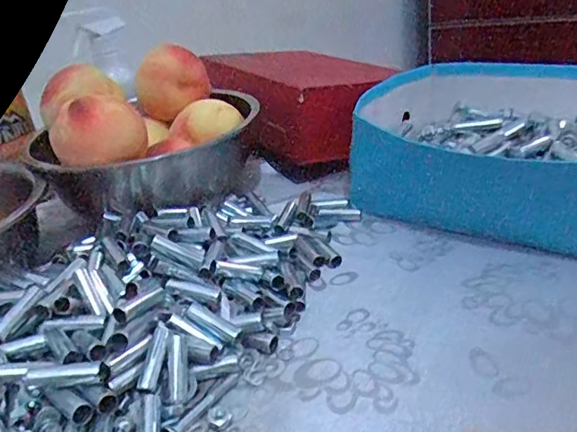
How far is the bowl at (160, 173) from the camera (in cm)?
52.6
